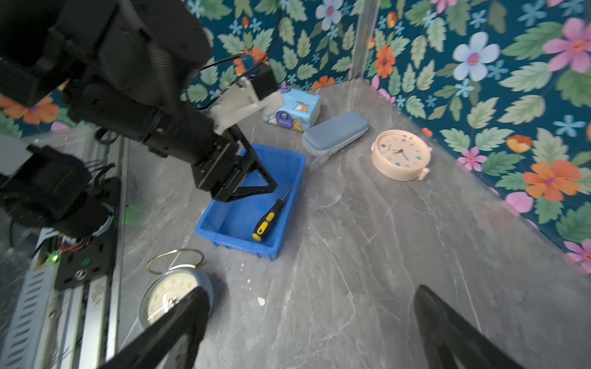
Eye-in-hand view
What's the along-axis gap between the gripper tips and the screwdriver at <265, 224>?
[A] 124.4 centimeters [B] 22.6 centimeters [C] 39.9 centimeters [D] 70.5 centimeters
=> [B] 22.6 centimeters
how far sideways is the screwdriver at <265, 224> from the tool tip
[A] 7.0 centimeters to the left [B] 7.0 centimeters to the right
=> [A] 7.0 centimeters to the left
